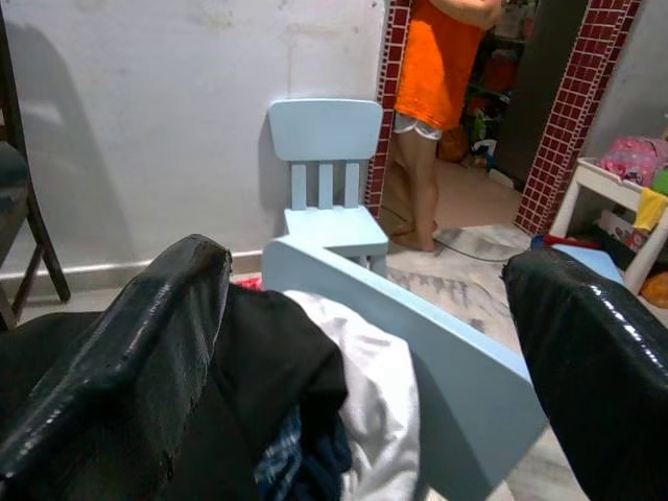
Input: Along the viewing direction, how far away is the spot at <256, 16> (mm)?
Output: about 1183 millimetres
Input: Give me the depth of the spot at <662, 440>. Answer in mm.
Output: about 57 millimetres
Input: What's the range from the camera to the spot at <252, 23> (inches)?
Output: about 46.8 inches
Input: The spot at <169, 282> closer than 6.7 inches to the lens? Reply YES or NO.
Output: YES
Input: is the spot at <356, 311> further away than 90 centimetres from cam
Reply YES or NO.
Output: NO
